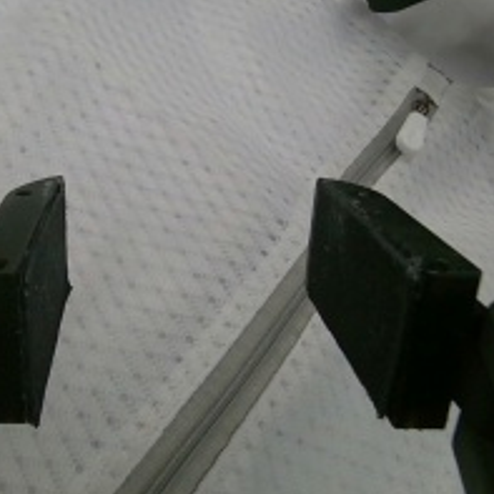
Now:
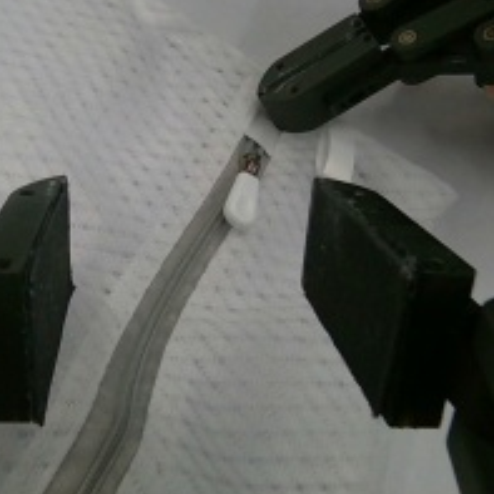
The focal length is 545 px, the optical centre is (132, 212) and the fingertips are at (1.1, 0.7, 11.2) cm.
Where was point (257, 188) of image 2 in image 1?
[426, 127]
